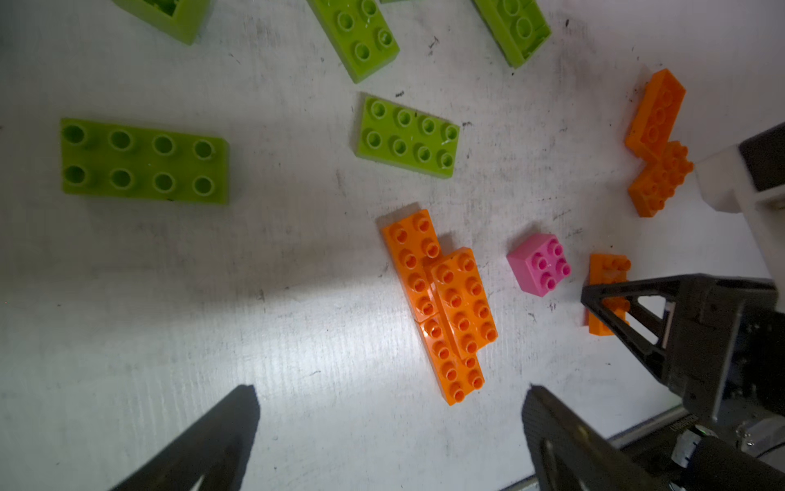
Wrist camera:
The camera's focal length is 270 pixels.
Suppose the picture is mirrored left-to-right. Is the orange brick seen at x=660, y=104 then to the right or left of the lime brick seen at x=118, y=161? left
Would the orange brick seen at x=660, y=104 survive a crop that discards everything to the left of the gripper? yes
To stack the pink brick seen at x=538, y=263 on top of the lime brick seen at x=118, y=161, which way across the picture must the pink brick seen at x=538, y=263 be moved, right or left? left
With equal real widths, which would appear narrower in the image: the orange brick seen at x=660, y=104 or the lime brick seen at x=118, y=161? the orange brick
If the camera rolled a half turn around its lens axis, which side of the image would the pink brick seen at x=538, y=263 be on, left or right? left
